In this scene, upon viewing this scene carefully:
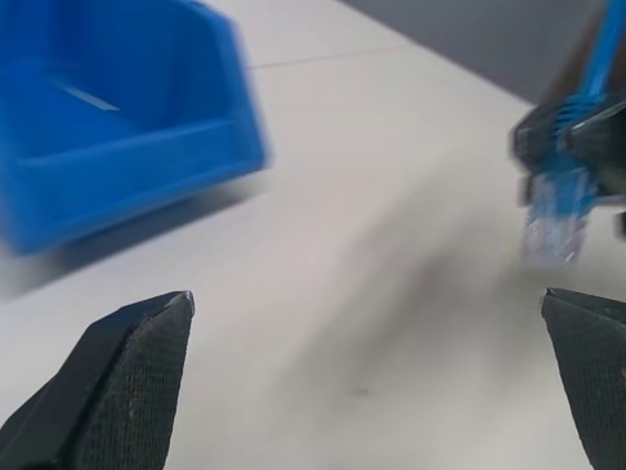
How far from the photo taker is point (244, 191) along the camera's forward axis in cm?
25.9

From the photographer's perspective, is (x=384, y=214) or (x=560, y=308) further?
(x=384, y=214)

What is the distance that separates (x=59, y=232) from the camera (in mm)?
170

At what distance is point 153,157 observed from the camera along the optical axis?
0.651 ft

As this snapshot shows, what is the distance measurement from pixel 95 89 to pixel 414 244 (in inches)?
7.57

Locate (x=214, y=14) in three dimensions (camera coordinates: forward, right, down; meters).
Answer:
(0.234, -0.044, -0.099)

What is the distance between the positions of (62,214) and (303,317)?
0.096 metres

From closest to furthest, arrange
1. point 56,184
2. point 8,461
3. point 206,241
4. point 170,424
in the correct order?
1. point 8,461
2. point 170,424
3. point 56,184
4. point 206,241

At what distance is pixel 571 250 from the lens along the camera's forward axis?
14.7 centimetres

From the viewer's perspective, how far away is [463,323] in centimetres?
23.2

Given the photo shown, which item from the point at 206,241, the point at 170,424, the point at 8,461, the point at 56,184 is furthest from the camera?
the point at 206,241

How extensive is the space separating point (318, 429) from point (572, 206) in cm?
10.6

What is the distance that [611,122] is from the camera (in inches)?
5.07

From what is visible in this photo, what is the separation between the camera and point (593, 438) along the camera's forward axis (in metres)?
0.081

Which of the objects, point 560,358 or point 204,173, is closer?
point 560,358

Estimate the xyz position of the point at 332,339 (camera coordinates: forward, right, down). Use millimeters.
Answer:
(202, 8, 42)

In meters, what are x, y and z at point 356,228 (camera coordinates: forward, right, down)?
(0.266, 0.023, -0.003)

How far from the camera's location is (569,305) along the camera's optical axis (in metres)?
0.091

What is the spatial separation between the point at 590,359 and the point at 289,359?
121 millimetres

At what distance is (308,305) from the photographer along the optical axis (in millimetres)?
213

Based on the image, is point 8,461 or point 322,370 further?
point 322,370

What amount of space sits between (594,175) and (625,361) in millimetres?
84
